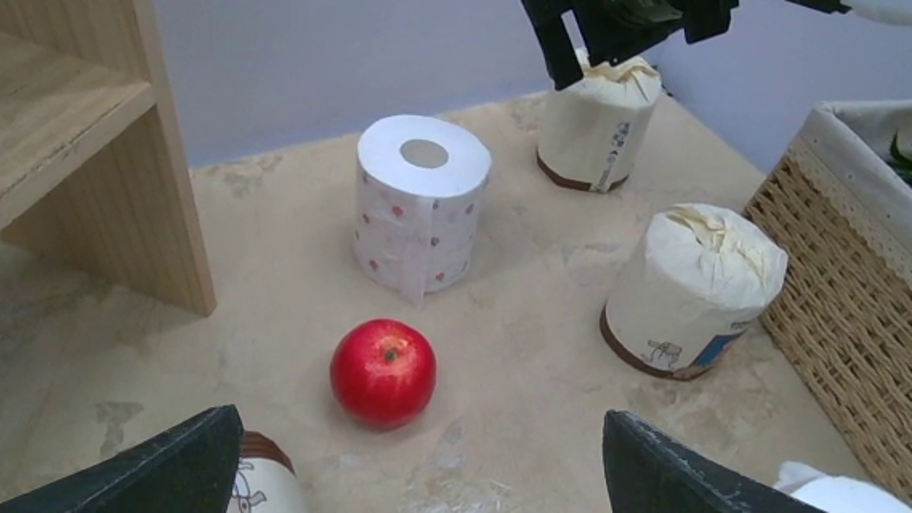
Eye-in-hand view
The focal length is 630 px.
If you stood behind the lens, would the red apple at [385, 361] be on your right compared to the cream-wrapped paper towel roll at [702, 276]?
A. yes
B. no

B

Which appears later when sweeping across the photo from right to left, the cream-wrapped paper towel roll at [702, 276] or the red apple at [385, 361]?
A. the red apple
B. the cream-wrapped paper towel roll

A

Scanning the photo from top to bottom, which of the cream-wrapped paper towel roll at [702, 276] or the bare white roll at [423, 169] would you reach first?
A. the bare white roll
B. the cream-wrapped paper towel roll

A

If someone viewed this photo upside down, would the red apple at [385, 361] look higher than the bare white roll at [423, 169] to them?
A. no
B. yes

B

